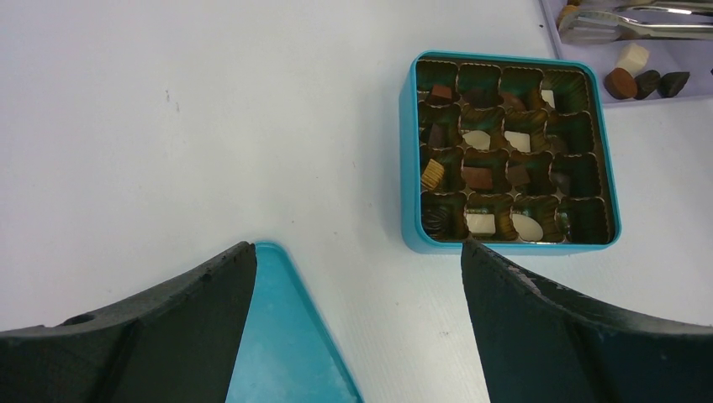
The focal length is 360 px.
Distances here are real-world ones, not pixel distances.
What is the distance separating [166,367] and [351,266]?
0.860 ft

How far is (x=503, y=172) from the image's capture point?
33.6cm

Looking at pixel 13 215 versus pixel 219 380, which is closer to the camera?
pixel 219 380

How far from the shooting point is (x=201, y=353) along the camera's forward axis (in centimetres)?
9.7

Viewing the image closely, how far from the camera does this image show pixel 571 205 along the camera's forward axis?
1.101 ft

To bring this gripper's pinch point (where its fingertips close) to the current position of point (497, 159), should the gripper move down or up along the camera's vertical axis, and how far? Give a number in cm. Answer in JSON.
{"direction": "up", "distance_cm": 5.9}

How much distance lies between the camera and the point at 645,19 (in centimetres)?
43.6

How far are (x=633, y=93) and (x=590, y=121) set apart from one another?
0.337ft

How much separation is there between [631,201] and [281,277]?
0.369 metres

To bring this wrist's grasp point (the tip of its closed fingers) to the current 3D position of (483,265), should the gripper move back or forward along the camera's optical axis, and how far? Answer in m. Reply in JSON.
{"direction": "back", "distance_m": 0.028}

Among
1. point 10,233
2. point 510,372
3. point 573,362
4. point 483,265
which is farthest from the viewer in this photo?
point 10,233

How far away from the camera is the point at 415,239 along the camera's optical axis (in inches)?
12.30

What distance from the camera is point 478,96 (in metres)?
0.358

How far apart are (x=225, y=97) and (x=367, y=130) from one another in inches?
5.81

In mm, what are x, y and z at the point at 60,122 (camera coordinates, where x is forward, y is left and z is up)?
(345, 290, 77)

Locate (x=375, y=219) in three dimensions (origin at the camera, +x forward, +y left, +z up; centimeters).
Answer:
(35.1, -1.3, -1.6)

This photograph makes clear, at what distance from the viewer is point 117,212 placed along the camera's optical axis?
331mm

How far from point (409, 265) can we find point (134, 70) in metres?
0.338

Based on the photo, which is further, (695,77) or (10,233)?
(695,77)

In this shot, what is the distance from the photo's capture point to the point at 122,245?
324 mm

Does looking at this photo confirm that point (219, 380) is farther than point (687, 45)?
No

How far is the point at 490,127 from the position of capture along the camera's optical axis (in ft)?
1.165

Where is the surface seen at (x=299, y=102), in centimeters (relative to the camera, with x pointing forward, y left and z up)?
(37.3, 6.4, 10.4)

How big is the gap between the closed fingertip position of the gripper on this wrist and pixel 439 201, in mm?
186

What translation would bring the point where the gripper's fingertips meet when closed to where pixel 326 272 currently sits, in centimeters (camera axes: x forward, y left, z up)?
(18.6, 3.1, -4.6)

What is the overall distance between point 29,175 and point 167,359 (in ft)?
1.208

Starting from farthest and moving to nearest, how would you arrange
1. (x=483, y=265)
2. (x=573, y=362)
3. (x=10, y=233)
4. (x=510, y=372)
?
1. (x=10, y=233)
2. (x=483, y=265)
3. (x=510, y=372)
4. (x=573, y=362)
